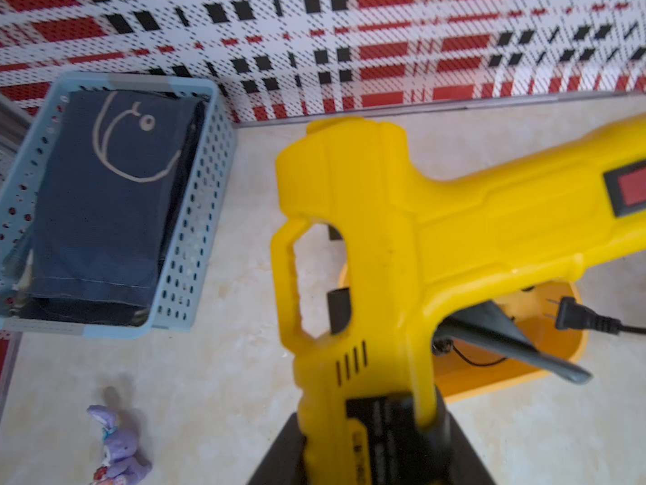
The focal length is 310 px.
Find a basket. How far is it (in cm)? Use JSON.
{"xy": [172, 309], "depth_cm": 32.6}
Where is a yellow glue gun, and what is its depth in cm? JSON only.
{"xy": [642, 185], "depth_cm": 6.8}
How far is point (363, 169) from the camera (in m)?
0.064
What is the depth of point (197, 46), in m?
0.376
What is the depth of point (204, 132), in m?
0.355
